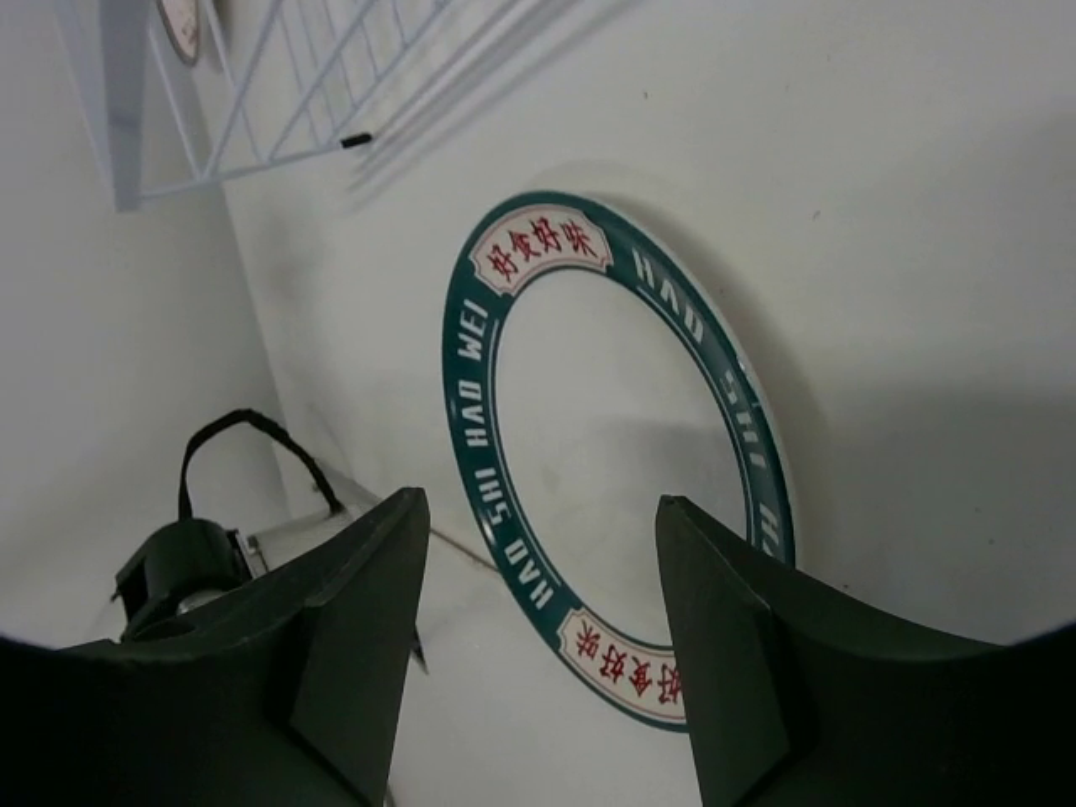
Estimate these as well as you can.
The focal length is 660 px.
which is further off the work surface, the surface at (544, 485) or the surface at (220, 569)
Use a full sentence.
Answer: Of the surface at (544, 485) and the surface at (220, 569), the surface at (220, 569) is higher.
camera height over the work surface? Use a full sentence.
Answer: The camera is 0.127m above the work surface.
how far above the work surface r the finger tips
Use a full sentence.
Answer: The tool tip's height over the work surface is 0.058m.
